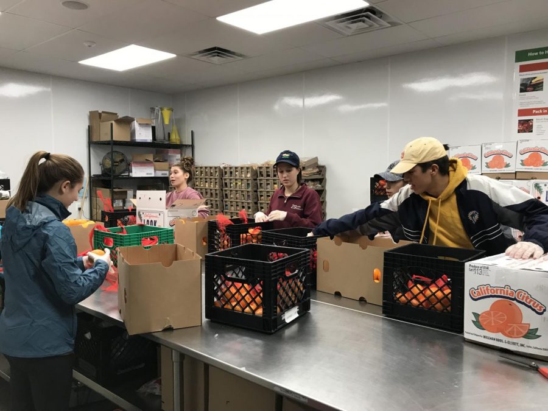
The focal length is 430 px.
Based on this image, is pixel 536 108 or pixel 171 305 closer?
pixel 171 305

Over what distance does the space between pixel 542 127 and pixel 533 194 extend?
2.53 feet

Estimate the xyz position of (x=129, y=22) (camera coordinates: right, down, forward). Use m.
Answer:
(-1.17, -1.48, 3.46)

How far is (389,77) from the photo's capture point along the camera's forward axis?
182 inches

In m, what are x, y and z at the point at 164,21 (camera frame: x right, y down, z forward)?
(-0.89, -1.49, 3.45)

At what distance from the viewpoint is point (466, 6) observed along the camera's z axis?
10.4ft

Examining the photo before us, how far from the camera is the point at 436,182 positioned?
1.90 metres

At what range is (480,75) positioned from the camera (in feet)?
13.3

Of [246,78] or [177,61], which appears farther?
[246,78]

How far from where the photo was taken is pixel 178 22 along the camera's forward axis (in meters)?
3.49

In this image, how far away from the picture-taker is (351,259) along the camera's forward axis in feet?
6.21

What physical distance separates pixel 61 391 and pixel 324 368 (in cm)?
111

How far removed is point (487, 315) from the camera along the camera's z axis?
4.52 ft

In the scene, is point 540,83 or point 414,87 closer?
point 540,83

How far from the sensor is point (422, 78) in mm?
4406

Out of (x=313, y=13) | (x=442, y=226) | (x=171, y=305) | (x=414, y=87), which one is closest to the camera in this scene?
(x=171, y=305)

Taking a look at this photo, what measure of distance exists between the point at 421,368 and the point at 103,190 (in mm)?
5426

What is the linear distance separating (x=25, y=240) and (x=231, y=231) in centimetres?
102

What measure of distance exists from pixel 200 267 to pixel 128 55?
3640mm

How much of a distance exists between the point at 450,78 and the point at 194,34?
250cm

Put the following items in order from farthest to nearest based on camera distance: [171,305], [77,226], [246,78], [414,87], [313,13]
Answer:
[246,78] → [414,87] → [313,13] → [77,226] → [171,305]

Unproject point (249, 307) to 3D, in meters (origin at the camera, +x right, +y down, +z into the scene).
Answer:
(-0.09, 0.38, 1.59)

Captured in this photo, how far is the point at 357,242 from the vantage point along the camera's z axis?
7.22 ft
